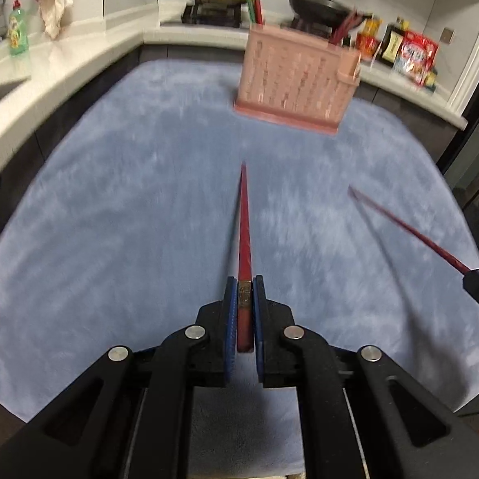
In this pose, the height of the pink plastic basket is 13.9 cm.
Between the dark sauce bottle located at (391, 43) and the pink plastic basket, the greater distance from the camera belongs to the dark sauce bottle.
